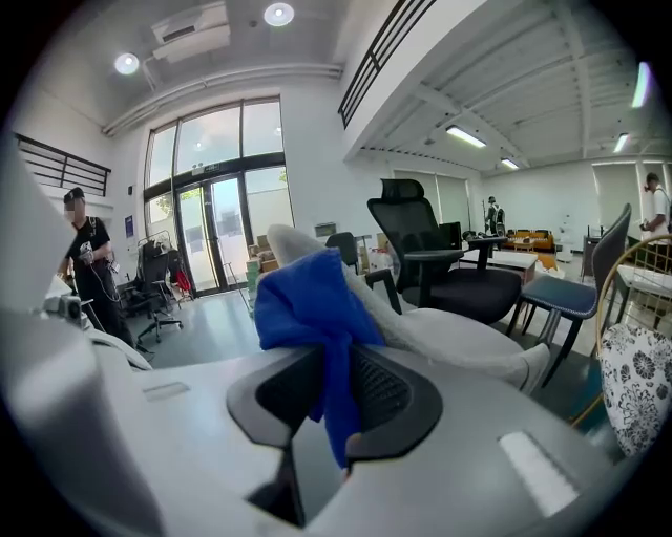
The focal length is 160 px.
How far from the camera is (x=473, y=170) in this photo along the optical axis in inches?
154.18

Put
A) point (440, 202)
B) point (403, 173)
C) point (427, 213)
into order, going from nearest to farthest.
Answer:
point (427, 213)
point (403, 173)
point (440, 202)

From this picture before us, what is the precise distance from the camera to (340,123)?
2726 mm

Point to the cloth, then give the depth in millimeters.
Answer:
[311, 303], 102 millimeters

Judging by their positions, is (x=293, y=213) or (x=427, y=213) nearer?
(x=427, y=213)

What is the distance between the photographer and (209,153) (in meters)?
2.353

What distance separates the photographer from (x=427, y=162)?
3448 mm

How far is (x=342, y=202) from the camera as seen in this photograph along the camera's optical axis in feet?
10.036

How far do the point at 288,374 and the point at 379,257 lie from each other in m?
2.750

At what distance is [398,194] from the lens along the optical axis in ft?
3.122

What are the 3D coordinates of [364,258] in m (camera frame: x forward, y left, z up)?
(3.041, -0.456, 0.127)

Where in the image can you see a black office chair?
[432,262]

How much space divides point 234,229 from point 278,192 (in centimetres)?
117.0

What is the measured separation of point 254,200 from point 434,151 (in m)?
4.235

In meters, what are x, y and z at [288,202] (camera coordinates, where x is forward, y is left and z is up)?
(3.031, 1.078, 1.267)

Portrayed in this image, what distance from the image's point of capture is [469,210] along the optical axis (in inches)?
162.43

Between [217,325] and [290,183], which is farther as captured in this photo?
[290,183]

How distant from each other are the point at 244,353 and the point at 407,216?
1641 mm

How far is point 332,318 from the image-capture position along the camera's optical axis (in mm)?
102
